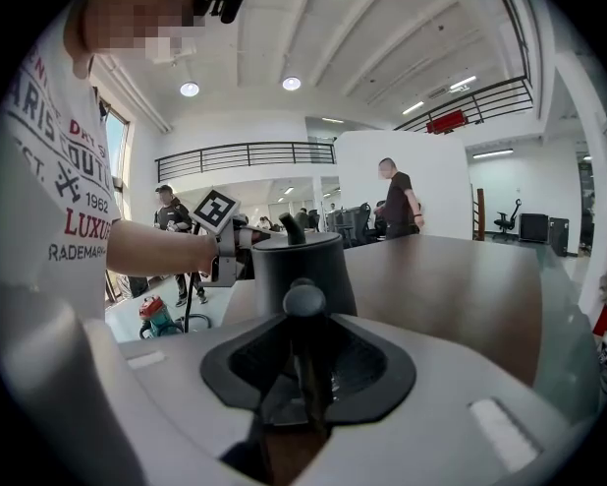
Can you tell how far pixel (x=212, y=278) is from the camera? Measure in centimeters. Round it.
That's 21 cm.
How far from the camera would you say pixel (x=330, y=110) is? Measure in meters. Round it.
It's roughly 4.27 m from the lens.
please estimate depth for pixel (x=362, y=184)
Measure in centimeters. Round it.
The depth is 354 cm.
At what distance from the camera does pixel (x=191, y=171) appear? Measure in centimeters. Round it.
Pixel (x=191, y=171) sits about 345 cm away.
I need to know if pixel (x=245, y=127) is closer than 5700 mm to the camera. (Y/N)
Y.
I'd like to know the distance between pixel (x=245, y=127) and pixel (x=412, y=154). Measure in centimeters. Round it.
Roughly 452 cm.
